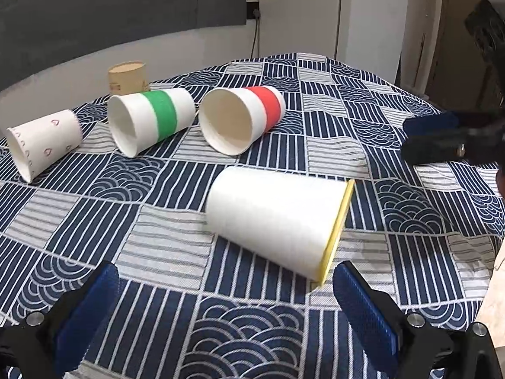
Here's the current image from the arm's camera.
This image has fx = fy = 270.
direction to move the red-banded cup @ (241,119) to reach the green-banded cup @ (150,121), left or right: left
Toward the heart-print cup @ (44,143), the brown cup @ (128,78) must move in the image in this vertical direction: down.
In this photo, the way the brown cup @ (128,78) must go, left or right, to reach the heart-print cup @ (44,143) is left.
